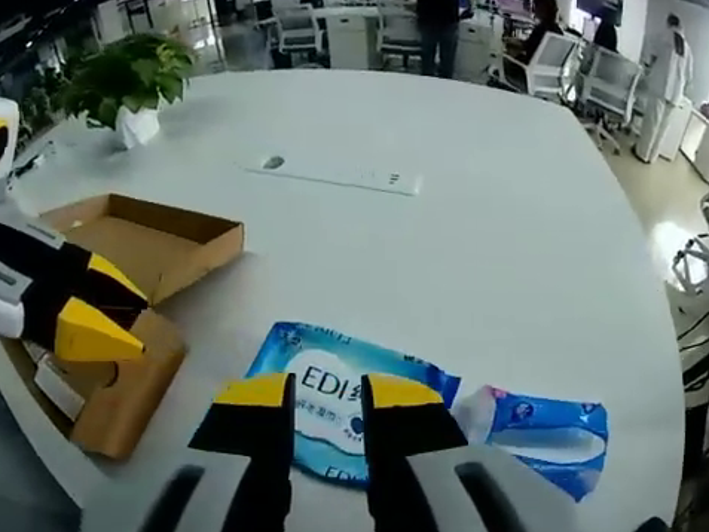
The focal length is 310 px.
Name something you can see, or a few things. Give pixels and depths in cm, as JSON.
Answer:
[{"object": "thin strip", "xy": [333, 176], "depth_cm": 48.4}, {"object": "potted plant", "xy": [140, 79], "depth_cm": 48.6}, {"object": "pack", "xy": [436, 378], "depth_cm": 24.0}, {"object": "box", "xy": [133, 394], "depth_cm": 21.5}]

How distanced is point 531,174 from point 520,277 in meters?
0.250

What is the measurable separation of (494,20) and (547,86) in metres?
1.019

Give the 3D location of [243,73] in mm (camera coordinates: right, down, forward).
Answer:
(-408, -718, 957)

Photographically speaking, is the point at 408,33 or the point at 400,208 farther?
the point at 408,33

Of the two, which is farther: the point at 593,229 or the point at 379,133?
the point at 379,133

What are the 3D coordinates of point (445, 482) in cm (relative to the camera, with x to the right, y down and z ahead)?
(1.9, 4.5, 5.1)

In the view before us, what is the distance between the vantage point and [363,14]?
2.222 meters

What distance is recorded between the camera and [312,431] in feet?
0.719

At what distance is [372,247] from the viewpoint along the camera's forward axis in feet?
1.269

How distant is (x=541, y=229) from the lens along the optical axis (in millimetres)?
397

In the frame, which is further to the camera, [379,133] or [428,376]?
[379,133]

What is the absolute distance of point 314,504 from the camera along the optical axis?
0.676 ft

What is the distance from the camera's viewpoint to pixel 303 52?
9.120ft

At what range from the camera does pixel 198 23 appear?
395.8 cm

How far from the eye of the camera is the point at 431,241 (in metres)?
0.390

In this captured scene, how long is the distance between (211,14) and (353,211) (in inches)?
246.17

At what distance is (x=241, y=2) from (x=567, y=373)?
6335 mm
